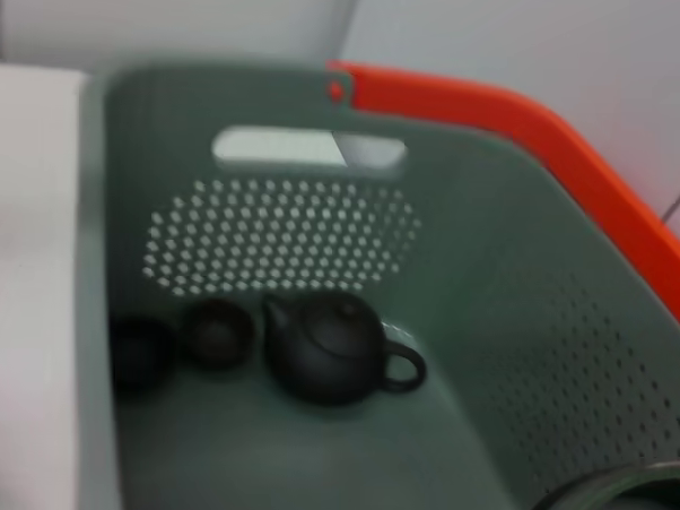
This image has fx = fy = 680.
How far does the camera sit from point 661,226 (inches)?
12.8
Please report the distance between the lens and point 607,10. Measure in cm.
38.4
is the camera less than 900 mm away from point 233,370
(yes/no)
Yes
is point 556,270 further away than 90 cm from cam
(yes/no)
No
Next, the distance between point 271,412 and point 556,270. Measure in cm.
18.4
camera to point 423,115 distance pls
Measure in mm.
373
